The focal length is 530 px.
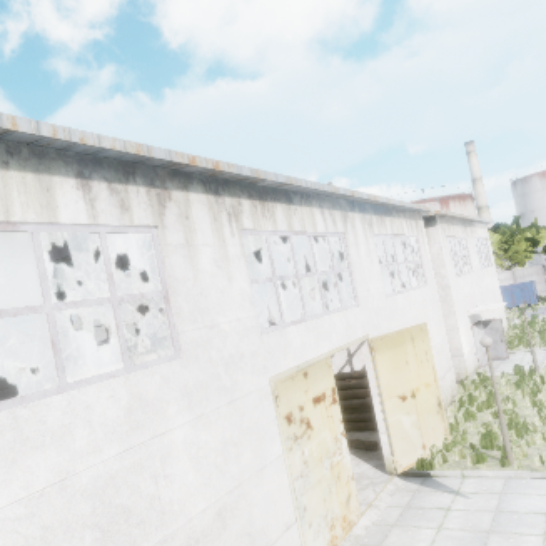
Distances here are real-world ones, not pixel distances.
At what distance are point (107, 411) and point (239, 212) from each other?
5066 mm

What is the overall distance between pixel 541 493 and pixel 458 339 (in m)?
13.4

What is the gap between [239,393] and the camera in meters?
9.30

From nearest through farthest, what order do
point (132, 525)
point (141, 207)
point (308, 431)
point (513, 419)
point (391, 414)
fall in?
point (132, 525), point (141, 207), point (308, 431), point (391, 414), point (513, 419)

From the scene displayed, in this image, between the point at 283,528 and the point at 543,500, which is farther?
the point at 543,500

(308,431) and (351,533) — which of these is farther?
(351,533)

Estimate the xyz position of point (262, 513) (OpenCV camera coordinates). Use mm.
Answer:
(-198, 4225, 9200)

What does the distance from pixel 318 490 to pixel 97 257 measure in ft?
46.0

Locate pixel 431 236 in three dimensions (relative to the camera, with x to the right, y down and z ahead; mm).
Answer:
(7372, -1670, 26046)

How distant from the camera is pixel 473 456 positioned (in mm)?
15026

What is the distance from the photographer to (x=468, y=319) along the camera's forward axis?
2800 centimetres

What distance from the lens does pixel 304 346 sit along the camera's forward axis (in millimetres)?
11813

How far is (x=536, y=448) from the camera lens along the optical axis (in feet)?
51.1

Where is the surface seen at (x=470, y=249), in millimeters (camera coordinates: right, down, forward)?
(11317, -1279, 32271)

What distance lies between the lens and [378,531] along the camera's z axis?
1194 centimetres

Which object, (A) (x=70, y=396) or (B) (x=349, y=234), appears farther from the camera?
(B) (x=349, y=234)

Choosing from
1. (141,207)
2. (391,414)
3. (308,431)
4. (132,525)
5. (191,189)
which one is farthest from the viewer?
(391,414)

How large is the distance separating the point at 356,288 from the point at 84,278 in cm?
1265

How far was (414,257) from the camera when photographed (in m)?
23.7

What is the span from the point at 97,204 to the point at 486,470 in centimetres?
1255

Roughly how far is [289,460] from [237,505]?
1858 millimetres

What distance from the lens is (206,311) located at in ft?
29.3

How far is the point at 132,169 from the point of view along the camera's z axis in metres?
8.04
